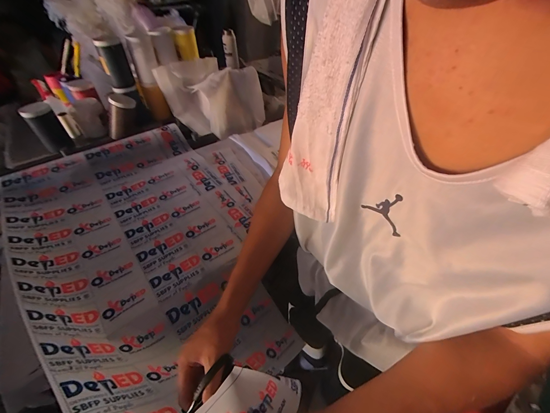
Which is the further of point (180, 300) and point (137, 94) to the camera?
point (137, 94)

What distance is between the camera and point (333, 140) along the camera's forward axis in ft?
0.855

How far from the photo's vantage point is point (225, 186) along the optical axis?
35.34 inches

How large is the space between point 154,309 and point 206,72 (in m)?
1.061

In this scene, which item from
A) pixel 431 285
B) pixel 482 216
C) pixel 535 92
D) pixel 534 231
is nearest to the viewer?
pixel 535 92

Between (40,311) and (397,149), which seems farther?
(40,311)

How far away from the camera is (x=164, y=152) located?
3.313 feet

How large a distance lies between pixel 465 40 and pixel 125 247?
785 millimetres

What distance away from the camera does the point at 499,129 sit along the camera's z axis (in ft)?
0.528

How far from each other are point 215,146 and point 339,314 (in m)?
0.839

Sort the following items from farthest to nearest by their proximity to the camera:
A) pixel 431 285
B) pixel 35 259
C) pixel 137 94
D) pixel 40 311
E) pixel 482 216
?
pixel 137 94 > pixel 35 259 > pixel 40 311 > pixel 431 285 > pixel 482 216

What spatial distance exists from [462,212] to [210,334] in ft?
1.123

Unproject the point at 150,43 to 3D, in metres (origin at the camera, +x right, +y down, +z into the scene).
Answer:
(-0.527, -0.690, 1.081)

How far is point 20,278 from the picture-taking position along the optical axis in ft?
1.770

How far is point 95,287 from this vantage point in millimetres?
606

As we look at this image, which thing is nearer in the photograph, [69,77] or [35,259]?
[35,259]

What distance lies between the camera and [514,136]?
0.518 ft

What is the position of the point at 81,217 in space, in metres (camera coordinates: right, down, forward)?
(-0.577, 0.032, 0.761)

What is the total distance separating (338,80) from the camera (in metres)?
0.224

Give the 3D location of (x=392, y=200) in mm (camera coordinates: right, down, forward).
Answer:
(121, -6, 260)

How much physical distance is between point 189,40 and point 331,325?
1.261 metres

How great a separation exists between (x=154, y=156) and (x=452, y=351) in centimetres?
103.2

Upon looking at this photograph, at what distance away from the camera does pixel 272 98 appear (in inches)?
51.42
